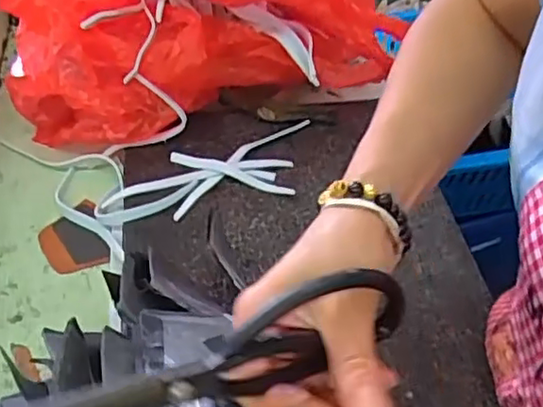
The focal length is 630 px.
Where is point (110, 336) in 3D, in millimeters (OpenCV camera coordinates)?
(-110, 90, 419)

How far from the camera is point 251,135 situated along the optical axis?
2.420 ft

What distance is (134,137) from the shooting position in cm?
71.0

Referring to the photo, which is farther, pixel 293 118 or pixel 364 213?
pixel 293 118

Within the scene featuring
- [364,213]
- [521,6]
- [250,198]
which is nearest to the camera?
[364,213]

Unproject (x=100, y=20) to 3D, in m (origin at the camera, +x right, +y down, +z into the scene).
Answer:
(-0.194, -0.206, 0.702)

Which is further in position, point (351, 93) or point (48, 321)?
point (351, 93)

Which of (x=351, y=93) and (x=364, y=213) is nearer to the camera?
(x=364, y=213)

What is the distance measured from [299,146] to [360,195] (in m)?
0.397

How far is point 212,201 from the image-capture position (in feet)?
2.181

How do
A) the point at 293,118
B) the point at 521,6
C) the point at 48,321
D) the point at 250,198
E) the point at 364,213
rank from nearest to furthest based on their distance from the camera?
the point at 364,213, the point at 521,6, the point at 48,321, the point at 250,198, the point at 293,118

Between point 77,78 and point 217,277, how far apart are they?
268 millimetres

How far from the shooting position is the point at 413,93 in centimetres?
38.7

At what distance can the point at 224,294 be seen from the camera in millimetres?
583

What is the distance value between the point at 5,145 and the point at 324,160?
387 mm

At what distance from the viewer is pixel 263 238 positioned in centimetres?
63.5

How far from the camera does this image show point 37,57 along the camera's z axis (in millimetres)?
673

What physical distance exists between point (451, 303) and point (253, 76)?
33.6 cm

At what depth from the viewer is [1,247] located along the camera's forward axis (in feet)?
2.131

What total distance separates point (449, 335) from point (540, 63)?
1.050 ft

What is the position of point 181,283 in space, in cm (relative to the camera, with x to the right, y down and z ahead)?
(-8.1, 7.1, 55.2)

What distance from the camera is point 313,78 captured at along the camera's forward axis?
28.28 inches

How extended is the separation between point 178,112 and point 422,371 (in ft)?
1.236
